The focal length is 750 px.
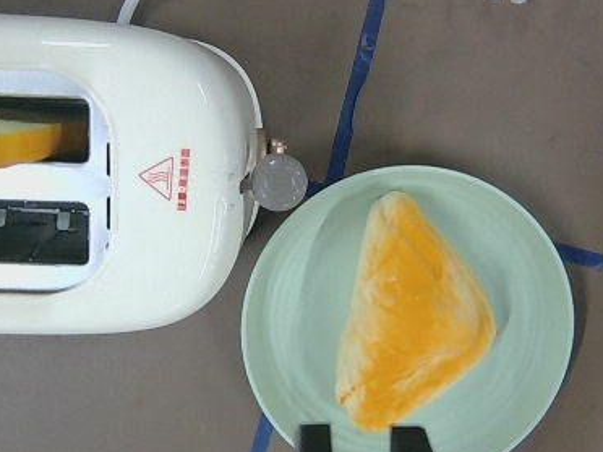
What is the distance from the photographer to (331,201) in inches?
17.55

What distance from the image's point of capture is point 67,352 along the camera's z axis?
47.2 cm

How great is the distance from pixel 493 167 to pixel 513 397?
0.472 ft

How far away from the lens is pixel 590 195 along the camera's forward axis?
0.461 m

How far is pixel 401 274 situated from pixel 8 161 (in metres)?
0.225

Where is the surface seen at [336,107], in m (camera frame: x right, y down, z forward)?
(0.021, -0.071, 0.449)

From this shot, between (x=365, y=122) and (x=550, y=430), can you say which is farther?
(x=550, y=430)

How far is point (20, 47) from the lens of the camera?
29.4 cm

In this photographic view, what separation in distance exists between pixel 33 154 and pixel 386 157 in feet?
0.722

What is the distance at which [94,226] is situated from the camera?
305mm

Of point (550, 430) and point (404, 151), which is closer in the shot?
point (404, 151)

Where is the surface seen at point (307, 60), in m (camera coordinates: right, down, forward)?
(0.003, -0.099, 0.443)

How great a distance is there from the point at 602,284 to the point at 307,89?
0.222 m

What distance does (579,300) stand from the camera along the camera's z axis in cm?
47.3

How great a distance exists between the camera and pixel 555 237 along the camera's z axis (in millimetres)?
466

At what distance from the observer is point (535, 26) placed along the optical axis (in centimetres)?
44.1

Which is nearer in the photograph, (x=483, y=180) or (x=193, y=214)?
(x=193, y=214)

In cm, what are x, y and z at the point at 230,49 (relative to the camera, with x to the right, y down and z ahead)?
(-4.2, -10.5, 44.1)

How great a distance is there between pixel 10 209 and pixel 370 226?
203 mm

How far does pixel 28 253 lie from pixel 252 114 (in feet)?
0.366

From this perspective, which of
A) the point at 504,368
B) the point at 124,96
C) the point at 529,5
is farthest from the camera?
the point at 504,368

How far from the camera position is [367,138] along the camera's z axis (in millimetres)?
453

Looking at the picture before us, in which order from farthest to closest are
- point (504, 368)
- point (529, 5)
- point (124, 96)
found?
point (504, 368), point (529, 5), point (124, 96)
